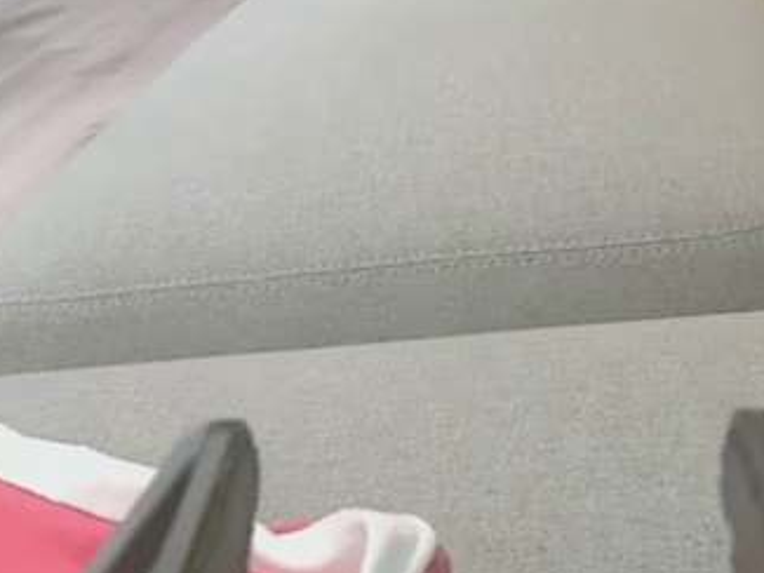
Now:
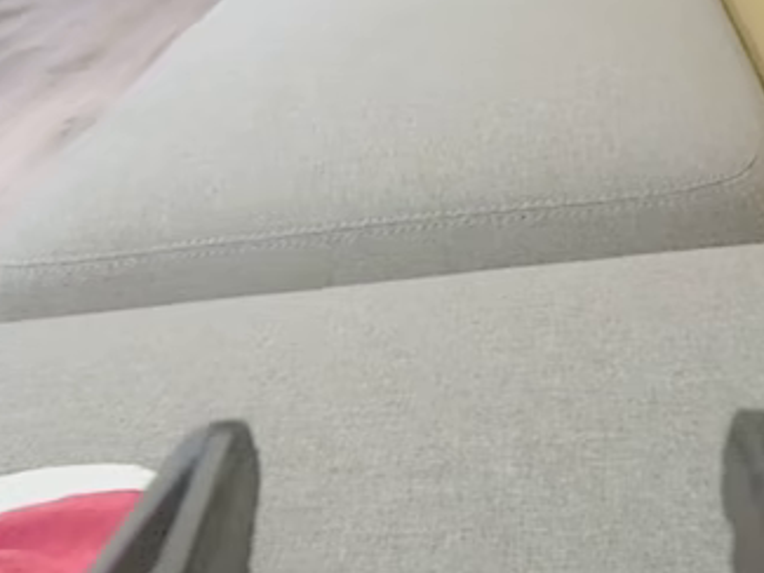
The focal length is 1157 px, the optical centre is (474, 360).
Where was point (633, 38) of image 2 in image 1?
[684, 51]
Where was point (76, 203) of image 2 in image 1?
[57, 233]
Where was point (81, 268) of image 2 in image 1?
[58, 309]
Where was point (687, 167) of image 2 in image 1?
[746, 203]
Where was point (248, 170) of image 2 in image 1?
[247, 199]
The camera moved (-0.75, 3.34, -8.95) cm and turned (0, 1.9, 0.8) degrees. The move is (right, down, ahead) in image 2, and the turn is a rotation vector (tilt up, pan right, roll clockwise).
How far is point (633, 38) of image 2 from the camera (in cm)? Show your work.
In image 1: (684, 51)
Lens distortion: small
Without the rotation = (684, 51) rotated by (0, -1.9, -0.8) degrees = (640, 50)
Parallax in y = 50 − 38 = 12 px
Pixels from centre = 50 − 360 = -310 px
Depth = (focal length × move down − pixels from centre × move ahead) / parallax = (1157 × 3.34 − (-310) × (-8.95)) / 12 = (3864.38 − 2774.5) / 12 = 1089.88 / 12 = 90.8 cm
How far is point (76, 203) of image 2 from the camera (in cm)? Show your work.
In image 1: (57, 233)
Lens distortion: small
Without the rotation = (57, 233) rotated by (0, -1.9, -0.8) degrees = (11, 238)
Parallax in x = 11 − 76 = -65 px
Pixels from centre = 11 − 474 = -463 px
Depth = (focal length × move right − pixels from centre × move ahead) / parallax = (1157 × (-0.75) − (-463) × (-8.95)) / (-65) = (-867.75 − 4143.85) / (-65) = -5011.6 / (-65) = 77.1 cm
